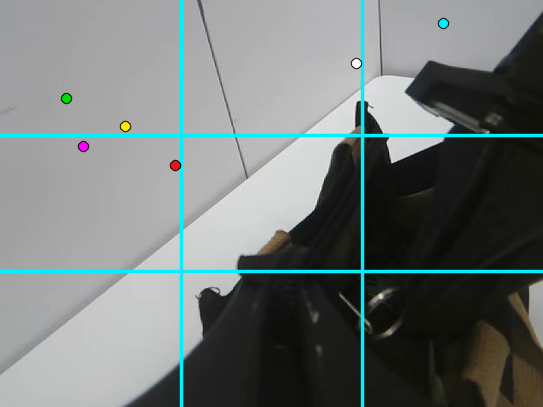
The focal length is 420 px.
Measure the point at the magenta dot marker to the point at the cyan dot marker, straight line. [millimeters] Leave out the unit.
584
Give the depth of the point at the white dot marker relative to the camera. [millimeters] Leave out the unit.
732
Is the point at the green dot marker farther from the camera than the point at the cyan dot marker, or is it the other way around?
point at the cyan dot marker
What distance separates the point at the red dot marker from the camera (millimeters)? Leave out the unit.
512
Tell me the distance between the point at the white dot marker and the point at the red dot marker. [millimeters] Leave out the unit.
398
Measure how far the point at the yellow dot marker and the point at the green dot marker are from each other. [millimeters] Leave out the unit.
66
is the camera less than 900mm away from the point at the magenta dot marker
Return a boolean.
True
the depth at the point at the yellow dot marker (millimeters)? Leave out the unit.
450
